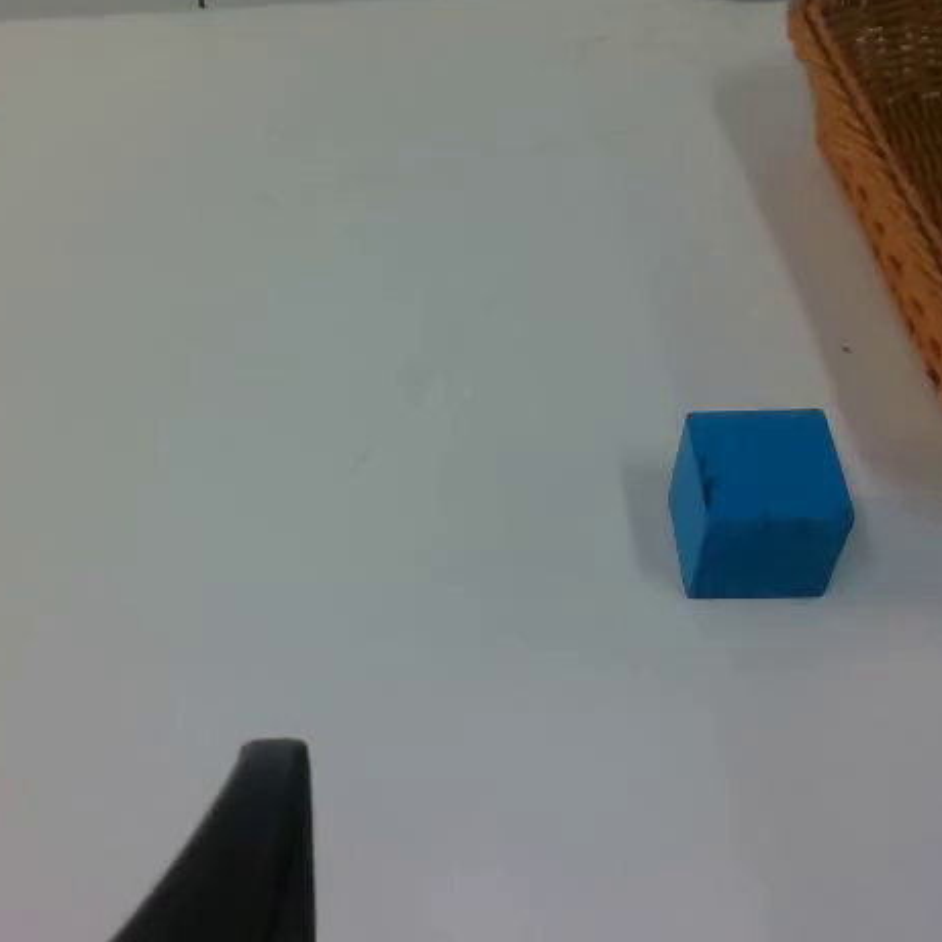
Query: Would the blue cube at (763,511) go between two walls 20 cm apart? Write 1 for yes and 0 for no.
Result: 1
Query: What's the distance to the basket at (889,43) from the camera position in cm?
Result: 61.2 cm
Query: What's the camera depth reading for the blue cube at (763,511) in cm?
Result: 42.4 cm
